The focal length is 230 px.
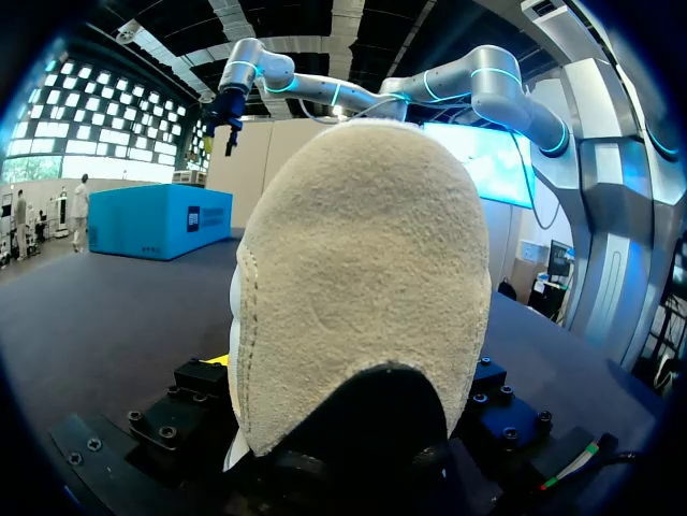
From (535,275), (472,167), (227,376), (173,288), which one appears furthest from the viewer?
(535,275)

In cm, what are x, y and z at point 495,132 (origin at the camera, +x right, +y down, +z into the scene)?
(130.0, -110.2, 135.4)

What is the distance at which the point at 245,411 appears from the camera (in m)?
0.05

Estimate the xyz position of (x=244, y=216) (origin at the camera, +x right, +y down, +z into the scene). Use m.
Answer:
(-1.101, -0.527, 2.367)

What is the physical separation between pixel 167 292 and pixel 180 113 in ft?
22.73

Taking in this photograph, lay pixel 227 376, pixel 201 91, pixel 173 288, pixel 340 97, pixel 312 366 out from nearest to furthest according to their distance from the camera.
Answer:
1. pixel 312 366
2. pixel 227 376
3. pixel 173 288
4. pixel 340 97
5. pixel 201 91

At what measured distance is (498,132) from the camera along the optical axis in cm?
133.7

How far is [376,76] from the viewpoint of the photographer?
3.72 m

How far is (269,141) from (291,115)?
3377mm

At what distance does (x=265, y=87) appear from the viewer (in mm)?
510

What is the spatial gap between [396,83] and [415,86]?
0.10 meters

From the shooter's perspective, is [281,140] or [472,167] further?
[281,140]

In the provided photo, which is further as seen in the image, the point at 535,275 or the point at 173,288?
the point at 535,275

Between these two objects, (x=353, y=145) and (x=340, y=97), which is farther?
(x=340, y=97)

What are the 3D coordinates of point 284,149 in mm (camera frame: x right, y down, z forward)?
(-606, -1211, 2166)

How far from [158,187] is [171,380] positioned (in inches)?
13.94

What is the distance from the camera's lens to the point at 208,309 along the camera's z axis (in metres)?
0.20

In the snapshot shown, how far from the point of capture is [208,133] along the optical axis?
42.1 centimetres

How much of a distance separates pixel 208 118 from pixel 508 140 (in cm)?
204.2

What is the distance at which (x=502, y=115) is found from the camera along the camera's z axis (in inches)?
11.84

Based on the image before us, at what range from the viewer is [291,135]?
212.3 centimetres

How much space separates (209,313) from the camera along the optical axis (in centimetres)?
19.5

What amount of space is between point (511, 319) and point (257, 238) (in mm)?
337
